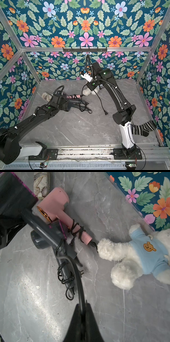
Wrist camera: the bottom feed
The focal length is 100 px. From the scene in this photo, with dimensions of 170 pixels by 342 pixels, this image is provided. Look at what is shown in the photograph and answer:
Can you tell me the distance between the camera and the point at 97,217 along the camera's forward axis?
419 millimetres

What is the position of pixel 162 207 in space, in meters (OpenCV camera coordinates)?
(0.285, -0.171, 0.362)

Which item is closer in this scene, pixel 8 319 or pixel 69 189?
pixel 8 319

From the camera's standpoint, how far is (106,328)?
365mm

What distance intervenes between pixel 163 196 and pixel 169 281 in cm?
26.9

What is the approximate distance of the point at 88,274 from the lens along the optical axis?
38.6 cm

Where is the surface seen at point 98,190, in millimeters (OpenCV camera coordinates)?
(63, -288, 437)

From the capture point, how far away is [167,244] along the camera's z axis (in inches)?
12.42

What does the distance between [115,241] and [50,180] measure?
387mm

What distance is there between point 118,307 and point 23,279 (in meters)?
0.379

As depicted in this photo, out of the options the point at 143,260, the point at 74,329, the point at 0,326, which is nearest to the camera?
the point at 74,329

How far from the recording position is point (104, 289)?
38.3cm

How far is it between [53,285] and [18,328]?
0.610 feet

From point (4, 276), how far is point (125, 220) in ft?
1.789

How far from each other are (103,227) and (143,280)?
0.258m

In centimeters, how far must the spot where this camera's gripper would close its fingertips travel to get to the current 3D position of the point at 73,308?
30.2

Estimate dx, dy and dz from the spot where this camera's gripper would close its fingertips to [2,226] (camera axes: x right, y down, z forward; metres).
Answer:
(-0.165, -0.108, 0.089)

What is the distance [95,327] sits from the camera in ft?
0.220

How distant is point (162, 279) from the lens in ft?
0.967

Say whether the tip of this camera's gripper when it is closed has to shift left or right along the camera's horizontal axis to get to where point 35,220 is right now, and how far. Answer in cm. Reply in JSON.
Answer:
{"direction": "left", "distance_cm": 11.6}

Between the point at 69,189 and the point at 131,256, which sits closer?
the point at 131,256

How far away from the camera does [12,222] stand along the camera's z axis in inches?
8.01

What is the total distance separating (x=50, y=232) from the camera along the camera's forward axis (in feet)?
0.775

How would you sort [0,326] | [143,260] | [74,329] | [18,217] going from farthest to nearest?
[0,326] > [143,260] > [18,217] > [74,329]

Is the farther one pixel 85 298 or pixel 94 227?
pixel 94 227

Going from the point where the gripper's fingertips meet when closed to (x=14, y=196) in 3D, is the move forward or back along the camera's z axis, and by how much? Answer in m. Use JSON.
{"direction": "forward", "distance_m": 0.095}

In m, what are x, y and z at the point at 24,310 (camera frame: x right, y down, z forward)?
(-0.226, 0.187, 0.351)
